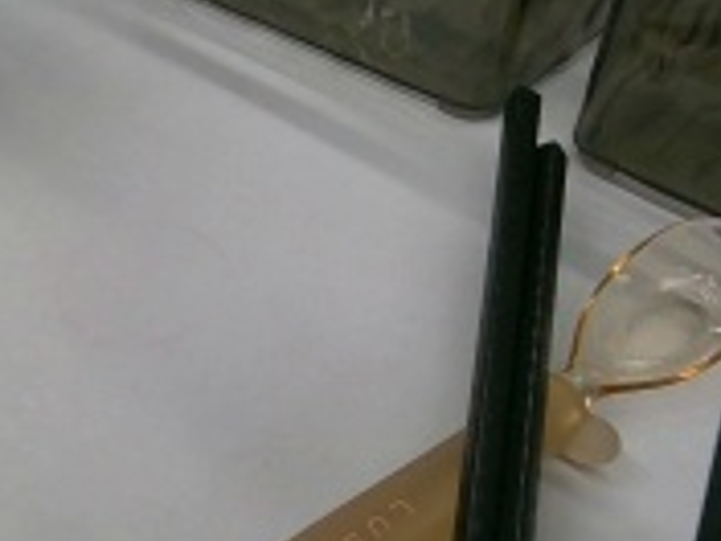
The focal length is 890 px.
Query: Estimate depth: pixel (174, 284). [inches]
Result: approximately 7.7 in
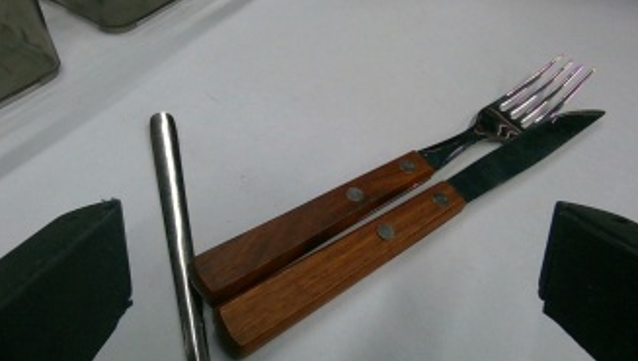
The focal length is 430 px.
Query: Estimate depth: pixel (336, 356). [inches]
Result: approximately 5.0 in
